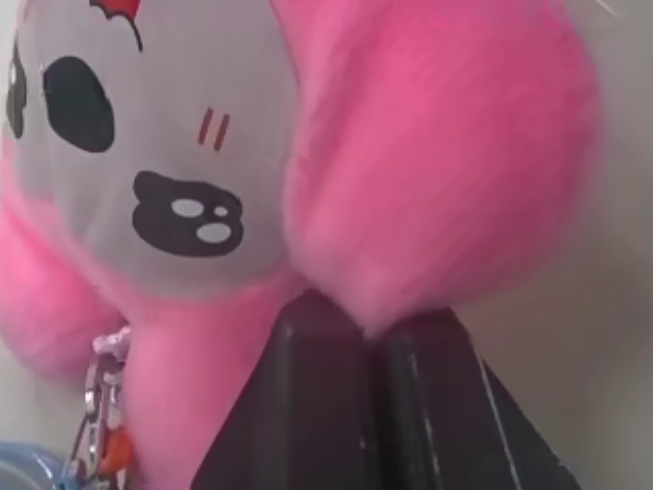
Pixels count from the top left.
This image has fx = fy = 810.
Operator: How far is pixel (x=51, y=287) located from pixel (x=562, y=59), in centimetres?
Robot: approximately 8.6 centimetres
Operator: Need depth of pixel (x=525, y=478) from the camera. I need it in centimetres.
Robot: approximately 6.3 centimetres
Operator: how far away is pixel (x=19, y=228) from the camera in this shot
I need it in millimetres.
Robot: approximately 131 millimetres
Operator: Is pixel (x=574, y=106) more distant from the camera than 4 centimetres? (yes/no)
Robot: yes
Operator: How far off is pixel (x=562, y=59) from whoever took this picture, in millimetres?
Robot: approximately 80 millimetres
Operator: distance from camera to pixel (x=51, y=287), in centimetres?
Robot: approximately 12.7 centimetres
